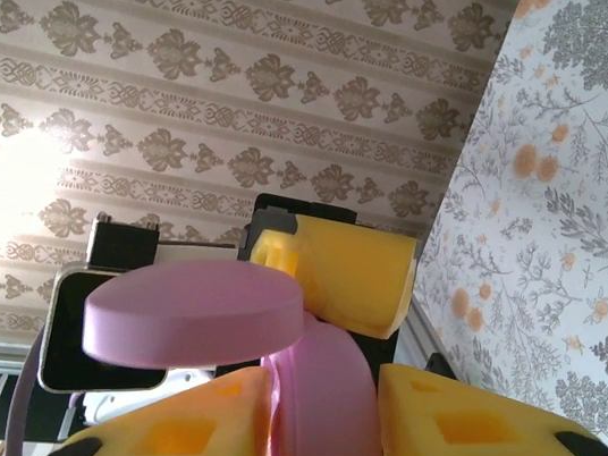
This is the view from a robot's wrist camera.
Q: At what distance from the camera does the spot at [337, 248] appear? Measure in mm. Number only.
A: 113
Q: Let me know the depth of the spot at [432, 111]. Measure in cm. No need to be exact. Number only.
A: 69
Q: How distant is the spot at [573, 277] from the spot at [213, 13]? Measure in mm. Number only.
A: 543
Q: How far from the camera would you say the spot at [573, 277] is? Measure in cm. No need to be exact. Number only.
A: 41
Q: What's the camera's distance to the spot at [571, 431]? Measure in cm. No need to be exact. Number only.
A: 6
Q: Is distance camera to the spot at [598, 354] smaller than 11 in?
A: no
